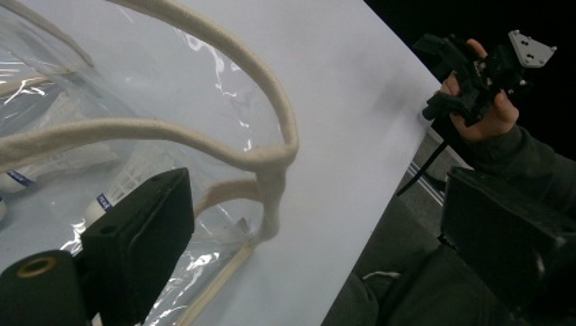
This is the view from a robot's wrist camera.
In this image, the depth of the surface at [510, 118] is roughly 16.2in.
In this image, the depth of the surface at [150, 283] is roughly 2.7in.
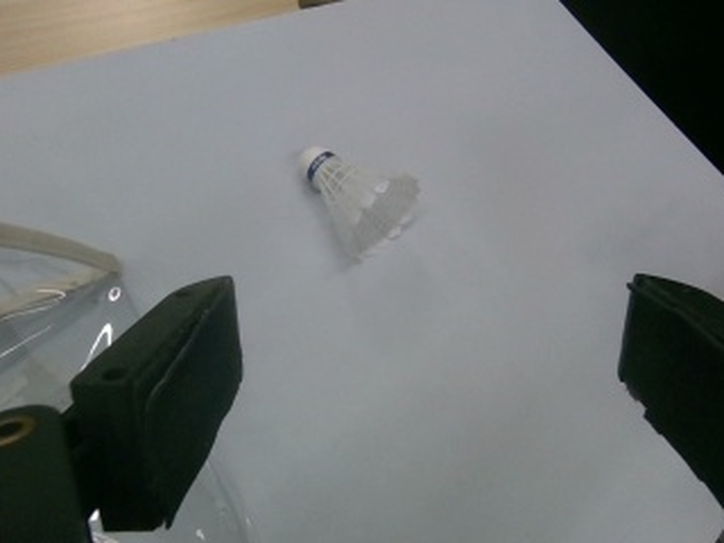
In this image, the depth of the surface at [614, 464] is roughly 12.4in.
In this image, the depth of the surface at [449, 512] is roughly 10.9in.
